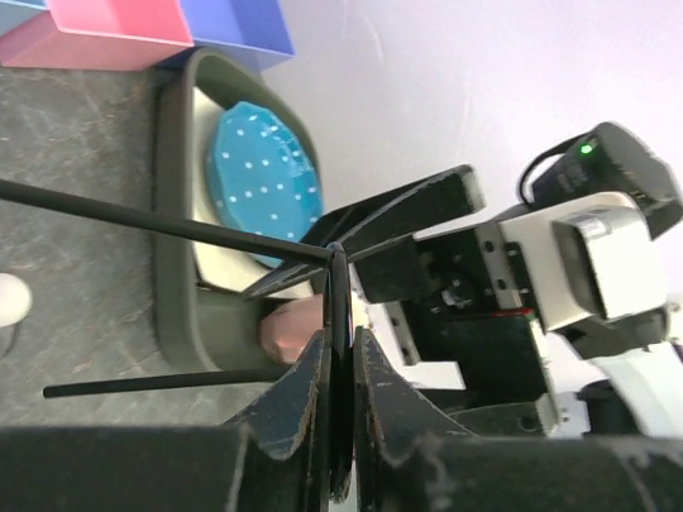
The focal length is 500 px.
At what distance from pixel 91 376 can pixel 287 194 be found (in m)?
0.312

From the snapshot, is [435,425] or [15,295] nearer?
[435,425]

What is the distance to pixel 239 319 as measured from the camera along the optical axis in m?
0.547

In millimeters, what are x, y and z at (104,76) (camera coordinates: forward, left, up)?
(462, 218, 165)

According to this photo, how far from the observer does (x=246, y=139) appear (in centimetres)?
56.0

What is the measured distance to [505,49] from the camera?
659 millimetres

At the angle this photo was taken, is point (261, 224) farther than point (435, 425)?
Yes

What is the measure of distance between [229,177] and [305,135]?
18.4cm

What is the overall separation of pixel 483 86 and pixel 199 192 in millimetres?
423

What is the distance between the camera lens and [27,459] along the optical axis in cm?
3.3

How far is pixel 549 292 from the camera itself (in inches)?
9.40

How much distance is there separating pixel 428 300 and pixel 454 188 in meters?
0.079

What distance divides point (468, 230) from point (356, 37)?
0.551 m

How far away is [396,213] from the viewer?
0.237 metres

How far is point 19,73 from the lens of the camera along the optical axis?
0.387 metres

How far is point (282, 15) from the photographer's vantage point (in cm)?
66.3

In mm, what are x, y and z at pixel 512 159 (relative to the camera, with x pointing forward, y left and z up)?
(710, -245, 137)

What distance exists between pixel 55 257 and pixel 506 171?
1.913 ft

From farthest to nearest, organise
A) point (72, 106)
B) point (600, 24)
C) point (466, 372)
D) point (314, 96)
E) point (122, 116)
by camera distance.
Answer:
point (314, 96) > point (600, 24) > point (122, 116) > point (72, 106) > point (466, 372)

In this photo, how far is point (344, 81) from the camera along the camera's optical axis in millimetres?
743

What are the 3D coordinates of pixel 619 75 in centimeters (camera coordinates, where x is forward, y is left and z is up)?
(62.7, -35.2, 22.9)

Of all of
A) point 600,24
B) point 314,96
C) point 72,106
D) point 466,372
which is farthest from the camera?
point 314,96
